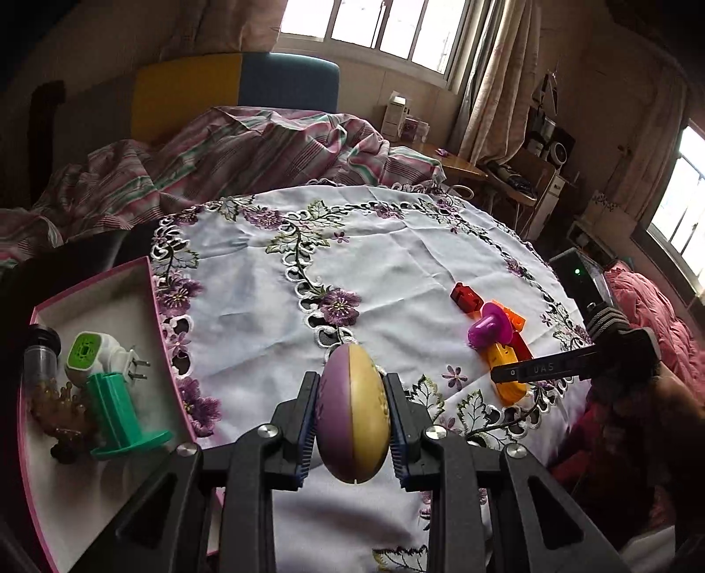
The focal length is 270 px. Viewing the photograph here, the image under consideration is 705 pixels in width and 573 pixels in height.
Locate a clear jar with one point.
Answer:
[40, 359]

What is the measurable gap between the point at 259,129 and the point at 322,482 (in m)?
0.705

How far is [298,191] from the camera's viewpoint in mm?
472

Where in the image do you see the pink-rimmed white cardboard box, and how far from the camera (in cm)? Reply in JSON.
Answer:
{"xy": [152, 282], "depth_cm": 22.1}

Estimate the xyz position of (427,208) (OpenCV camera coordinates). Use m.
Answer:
(0.176, -0.227, 0.568)

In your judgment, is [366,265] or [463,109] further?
[463,109]

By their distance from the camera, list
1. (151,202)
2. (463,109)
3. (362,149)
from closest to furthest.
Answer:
(151,202), (362,149), (463,109)

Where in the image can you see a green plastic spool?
[117, 412]

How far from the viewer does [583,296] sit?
0.496 ft

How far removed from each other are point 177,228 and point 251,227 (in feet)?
0.397

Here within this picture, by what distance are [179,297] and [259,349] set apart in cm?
11.8

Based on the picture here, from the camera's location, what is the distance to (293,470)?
66mm

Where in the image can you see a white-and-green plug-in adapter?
[95,359]

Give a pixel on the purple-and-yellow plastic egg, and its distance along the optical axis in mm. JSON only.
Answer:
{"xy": [355, 412], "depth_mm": 84}

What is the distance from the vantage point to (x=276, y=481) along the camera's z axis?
0.064m

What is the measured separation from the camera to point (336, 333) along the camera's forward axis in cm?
27.7

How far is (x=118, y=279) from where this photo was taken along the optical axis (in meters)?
0.231

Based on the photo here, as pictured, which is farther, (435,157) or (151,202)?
(435,157)

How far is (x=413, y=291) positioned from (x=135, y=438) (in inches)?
13.56

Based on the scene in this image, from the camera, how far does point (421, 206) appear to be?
0.568m

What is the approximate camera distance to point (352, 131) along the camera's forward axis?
0.632m

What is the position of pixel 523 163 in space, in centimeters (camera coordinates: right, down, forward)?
(130.9, -109.4, 152.3)
